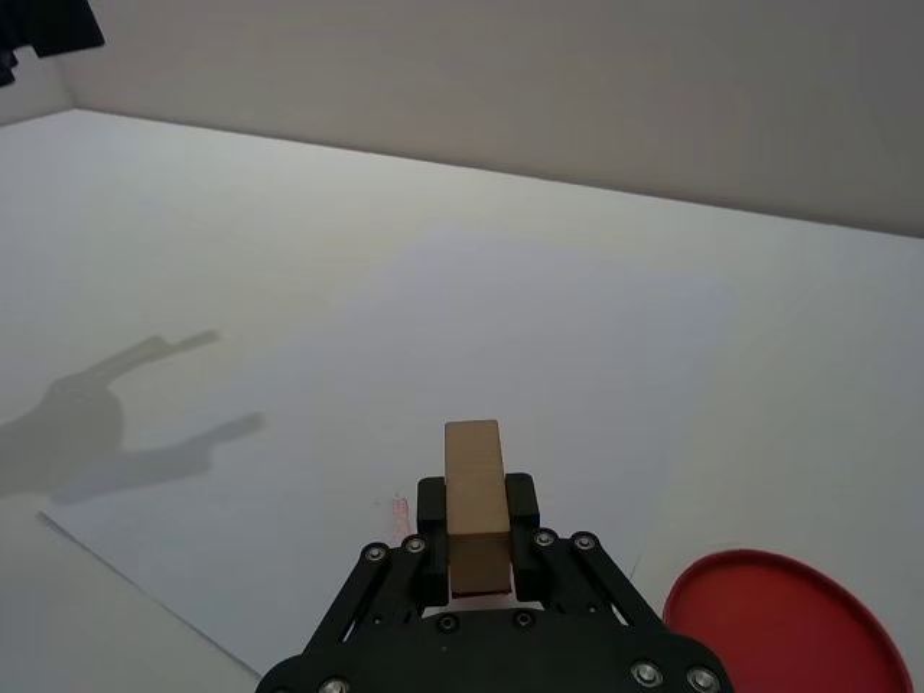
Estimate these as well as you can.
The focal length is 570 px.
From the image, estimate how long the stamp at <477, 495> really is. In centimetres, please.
5.2 cm.
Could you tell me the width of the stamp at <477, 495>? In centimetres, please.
1.7 cm.
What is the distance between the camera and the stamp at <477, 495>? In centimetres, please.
16.6 cm.
